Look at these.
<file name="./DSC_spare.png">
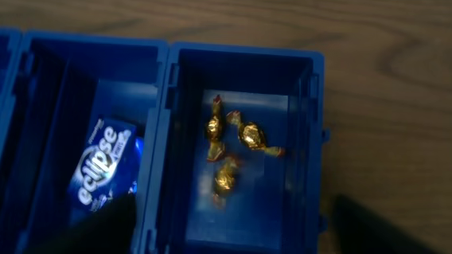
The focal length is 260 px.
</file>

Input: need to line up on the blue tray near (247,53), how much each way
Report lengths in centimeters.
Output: 0.4 centimetres right and 2.7 centimetres up, then it's aligned.
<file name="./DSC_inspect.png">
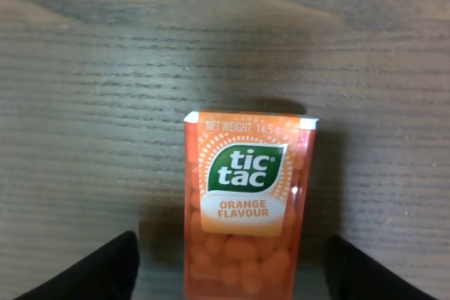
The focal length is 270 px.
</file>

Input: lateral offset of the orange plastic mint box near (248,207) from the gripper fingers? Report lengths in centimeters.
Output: I'd say 0.7 centimetres right.
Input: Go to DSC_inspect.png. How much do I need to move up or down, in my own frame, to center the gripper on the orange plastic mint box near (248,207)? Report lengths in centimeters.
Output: The orange plastic mint box near (248,207) is 2.4 centimetres up.
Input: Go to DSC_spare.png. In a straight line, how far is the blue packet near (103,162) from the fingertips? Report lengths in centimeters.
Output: About 15.1 centimetres straight-line.
